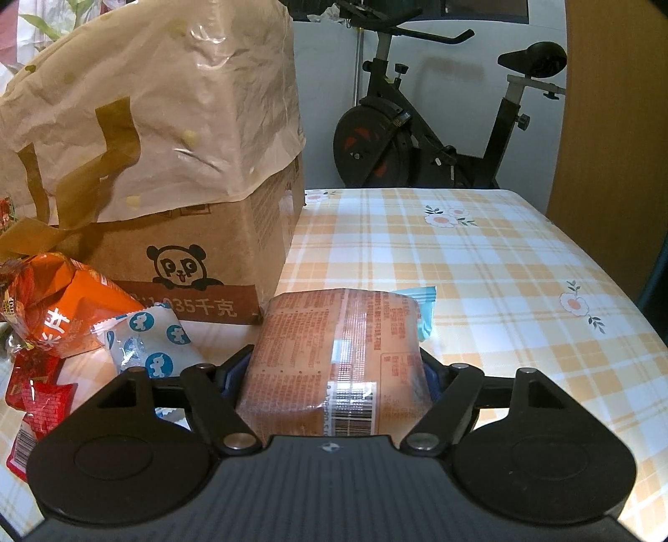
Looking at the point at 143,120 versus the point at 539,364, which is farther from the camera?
the point at 539,364

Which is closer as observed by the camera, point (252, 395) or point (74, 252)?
point (252, 395)

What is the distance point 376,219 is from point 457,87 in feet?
3.727

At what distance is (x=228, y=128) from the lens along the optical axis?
134 millimetres

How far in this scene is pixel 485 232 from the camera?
307mm

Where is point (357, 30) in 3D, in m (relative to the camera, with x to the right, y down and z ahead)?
(0.124, -1.298, 1.243)

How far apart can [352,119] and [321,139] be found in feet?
0.797

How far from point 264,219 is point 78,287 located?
13.1 centimetres

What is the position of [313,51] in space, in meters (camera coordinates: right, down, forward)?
(-0.093, -1.090, 1.197)

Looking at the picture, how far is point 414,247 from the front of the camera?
0.931 ft

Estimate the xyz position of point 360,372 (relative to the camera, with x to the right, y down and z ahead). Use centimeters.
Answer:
(0.9, 3.2, 10.5)

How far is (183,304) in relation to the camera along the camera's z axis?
203mm

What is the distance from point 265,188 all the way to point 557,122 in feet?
3.656

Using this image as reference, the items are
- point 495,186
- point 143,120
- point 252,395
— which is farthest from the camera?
point 495,186

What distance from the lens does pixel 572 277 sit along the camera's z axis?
0.229m

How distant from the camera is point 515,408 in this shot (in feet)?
0.206

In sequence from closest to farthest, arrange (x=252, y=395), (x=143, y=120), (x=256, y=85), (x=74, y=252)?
(x=252, y=395), (x=143, y=120), (x=256, y=85), (x=74, y=252)

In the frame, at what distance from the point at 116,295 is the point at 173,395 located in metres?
0.135

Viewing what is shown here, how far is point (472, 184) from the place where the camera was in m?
0.986

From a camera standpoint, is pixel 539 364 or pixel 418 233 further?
pixel 418 233

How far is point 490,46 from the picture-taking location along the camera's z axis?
2.766 ft

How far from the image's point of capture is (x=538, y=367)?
159 millimetres

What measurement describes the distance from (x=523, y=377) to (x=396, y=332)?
0.175ft
